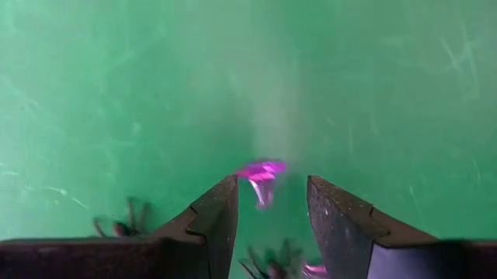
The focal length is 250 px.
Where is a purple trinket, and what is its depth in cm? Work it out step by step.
Location: (262, 173)
Endpoints: (253, 188), (285, 167)
Size in pixels = sqrt((285 - 253)^2 + (188 - 167)^2) = 38 px
Physical size: about 1.8 cm
Depth = focal length * physical size / size in pixels = 250 * 1.8 / 38 = 11.8 cm
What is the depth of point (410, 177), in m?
0.126
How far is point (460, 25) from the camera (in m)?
0.132
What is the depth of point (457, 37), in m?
0.131
